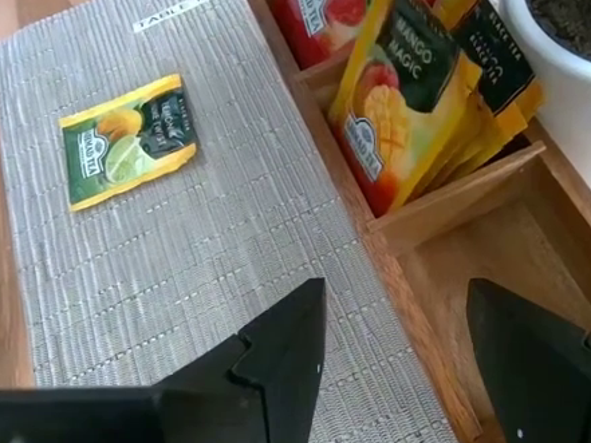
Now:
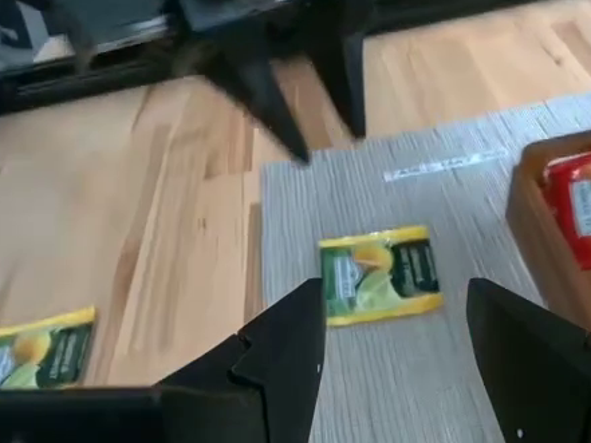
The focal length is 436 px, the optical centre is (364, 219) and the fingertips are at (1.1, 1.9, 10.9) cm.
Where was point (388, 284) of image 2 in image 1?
[138, 147]
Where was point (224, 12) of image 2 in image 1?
out of view
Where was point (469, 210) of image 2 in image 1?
[228, 44]
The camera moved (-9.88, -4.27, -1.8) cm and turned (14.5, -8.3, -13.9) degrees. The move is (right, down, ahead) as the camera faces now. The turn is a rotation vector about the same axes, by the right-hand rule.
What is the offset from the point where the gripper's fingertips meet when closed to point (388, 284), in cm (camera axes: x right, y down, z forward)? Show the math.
Same point in image 1: (138, 147)
Lens distortion: small
Corrected for the turn = (138, 147) rotated by (-14.5, 8.3, 13.9) degrees = (225, 217)
Disparity in x = 225 − 388 = -163 px
Pixels from centre = 225 − 364 = -139 px
Depth = (focal length × move right − pixels from centre × move ahead) / disparity = (436 × (-9.88) − (-139) × (-1.8)) / (-163) = (-4307.68 − 250.2) / (-163) = -4557.88 / (-163) = 28.0 cm
Right of the camera = (x − centre x) × depth / focal length = (388 − 364) × 28.0 / 436 = 1.5 cm
Down from the camera = (y − centre y) × depth / focal length = (284 − 219) × 28.0 / 436 = 4.2 cm
From the fingertips = (right, down, depth) − fingertips = (1.5, 4.2, 28.0) − (1.1, 1.9, 10.9) = (0.4, 2.3, 17.1) cm
If I closed now, would that point be between the fingertips? no
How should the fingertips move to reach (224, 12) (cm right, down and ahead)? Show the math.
Same point in image 1: out of view, so can't triangulate
Depth by eye ≈ 18.1 cm
Right of the camera = (x − centre x) × depth / focal length = (224 − 364) × 18.1 / 436 = -5.8 cm
Down from the camera = (y − centre y) × depth / focal length = (12 − 219) × 18.1 / 436 = -8.6 cm
From the fingertips = (right, down, depth) − fingertips = (-5.8, -8.6, 18.1) − (1.1, 1.9, 10.9) = (-6.9, -10.5, 7.2) cm
If I closed now, would that point be between the fingertips? no
